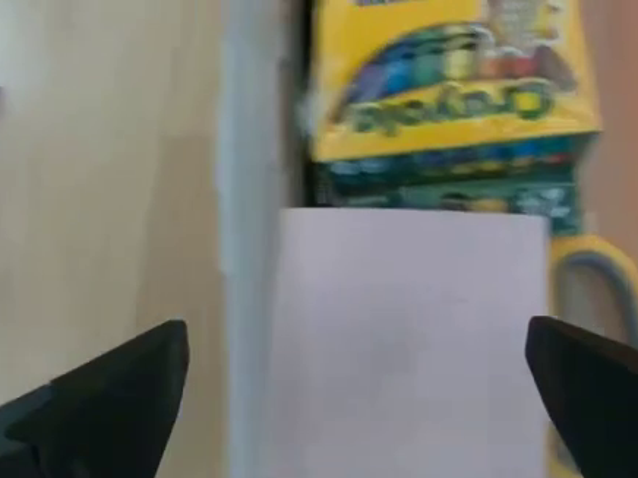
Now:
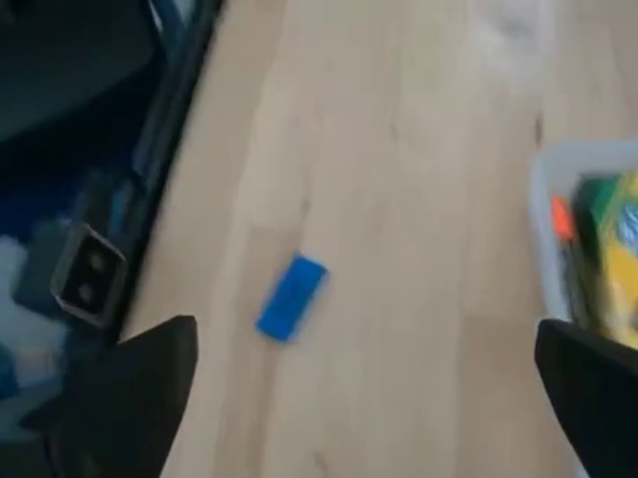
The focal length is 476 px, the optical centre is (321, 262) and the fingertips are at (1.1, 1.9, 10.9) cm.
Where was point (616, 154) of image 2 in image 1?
out of view
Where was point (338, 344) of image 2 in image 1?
[0, 187]
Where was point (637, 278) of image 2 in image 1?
[357, 38]
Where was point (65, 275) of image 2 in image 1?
out of view
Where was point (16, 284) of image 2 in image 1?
out of view
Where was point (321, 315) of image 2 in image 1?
out of view
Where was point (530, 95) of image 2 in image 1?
out of view
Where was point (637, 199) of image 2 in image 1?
out of view
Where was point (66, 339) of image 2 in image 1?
out of view
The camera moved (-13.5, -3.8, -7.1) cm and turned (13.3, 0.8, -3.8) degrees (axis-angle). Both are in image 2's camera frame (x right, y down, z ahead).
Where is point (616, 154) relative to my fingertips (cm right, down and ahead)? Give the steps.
Same point in image 1: out of view, so can't triangulate
Estimated depth ≈ 25.4 cm
Right of the camera ≈ 16.0 cm
Down from the camera ≈ -5.9 cm
Offset = (right, down, depth) − fingertips = (16.0, -5.9, 25.4) − (1.1, 1.9, 10.9) = (14.9, -7.8, 14.5) cm
Between the fingers? no
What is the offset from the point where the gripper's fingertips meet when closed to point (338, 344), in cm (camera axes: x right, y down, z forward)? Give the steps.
Same point in image 1: (0, 187)
Lens distortion: small
Without the rotation = (0, 187) rotated by (-13.3, -0.8, 3.8) degrees = (-3, 277)
Disparity in x = -3 − 338 = -341 px
Pixels from centre = -3 − 321 = -324 px
Depth = (focal length × move right − pixels from centre × move ahead) ÷ disparity = (476 × (-13.5) − (-324) × (-7.1)) ÷ (-341) = (-6426 − 2300.4) ÷ (-341) = -8726.4 ÷ (-341) = 25.6 cm
Right of the camera = (x − centre x) × depth ÷ focal length = (338 − 321) × 25.6 ÷ 476 = 0.9 cm
Down from the camera = (y − centre y) × depth ÷ focal length = (344 − 262) × 25.6 ÷ 476 = 4.4 cm
Offset = (right, down, depth) − fingertips = (0.9, 4.4, 25.6) − (1.1, 1.9, 10.9) = (-0.2, 2.5, 14.7) cm
Between the fingers? no
